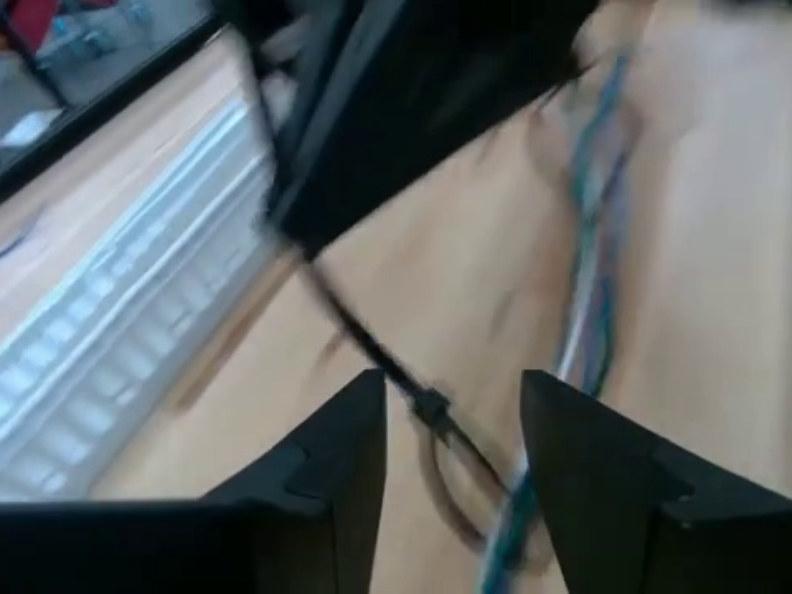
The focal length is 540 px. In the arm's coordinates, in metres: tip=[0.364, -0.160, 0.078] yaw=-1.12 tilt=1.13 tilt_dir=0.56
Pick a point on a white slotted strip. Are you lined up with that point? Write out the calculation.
White slotted strip: at (22, 438)
Spot straight below the gripper: (503, 542)
Offset right in the picture ≈ -0.173 m
Offset up in the picture ≈ 0.039 m
Picture right, in the arm's axes = (cos(yaw), sin(yaw)) = (cos(-1.12), sin(-1.12)) = (0.436, -0.900)
Picture up, in the arm's axes = (-sin(yaw), cos(yaw)) = (0.900, 0.436)
Move = offset right · picture right + offset up · picture up = -0.173 · (0.436, -0.900) + 0.039 · (0.900, 0.436) = (-0.040, 0.173) m
Goal = tip + move = (0.364, -0.160) + (-0.040, 0.173) = (0.324, 0.013) m
Distance to move = √((-0.040)² + 0.173²) = 0.178 m
Lined up (within 0.02 m)? 0.178 ≥ 0.02, so no
